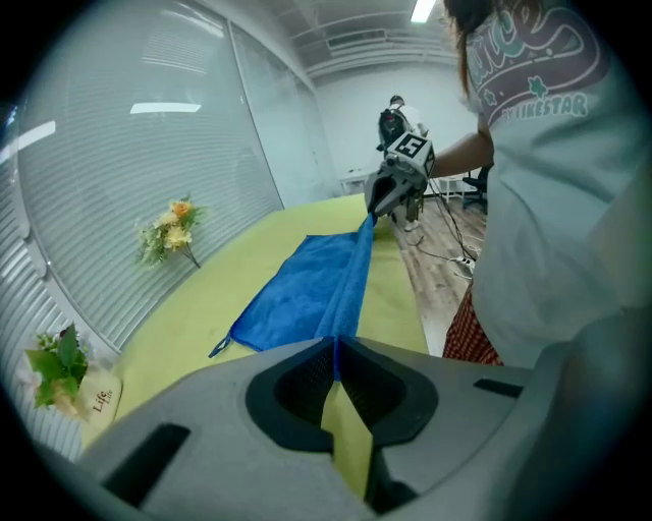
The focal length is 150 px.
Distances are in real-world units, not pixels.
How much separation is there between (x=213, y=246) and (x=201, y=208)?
20.2cm

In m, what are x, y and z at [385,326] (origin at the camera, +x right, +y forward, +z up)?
(0.059, 0.150, -0.069)

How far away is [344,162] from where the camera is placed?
249.0cm

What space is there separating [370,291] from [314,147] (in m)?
2.116

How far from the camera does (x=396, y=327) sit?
0.146 m

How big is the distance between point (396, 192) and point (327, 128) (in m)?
2.963

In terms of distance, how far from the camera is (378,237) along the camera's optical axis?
308 millimetres

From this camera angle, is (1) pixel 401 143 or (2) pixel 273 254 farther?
(2) pixel 273 254

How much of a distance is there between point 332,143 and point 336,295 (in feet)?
10.005

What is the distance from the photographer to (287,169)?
3.487ft

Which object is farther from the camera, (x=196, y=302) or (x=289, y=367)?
(x=196, y=302)

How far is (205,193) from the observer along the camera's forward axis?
0.472 m

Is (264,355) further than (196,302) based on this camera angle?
No

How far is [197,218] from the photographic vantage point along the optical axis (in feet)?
1.259

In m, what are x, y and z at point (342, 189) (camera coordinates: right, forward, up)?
(0.221, 2.406, 1.190)

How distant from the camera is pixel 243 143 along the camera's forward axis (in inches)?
25.14

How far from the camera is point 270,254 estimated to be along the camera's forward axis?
0.370 meters

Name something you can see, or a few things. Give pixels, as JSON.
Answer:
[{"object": "flower sprig", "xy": [172, 229]}]
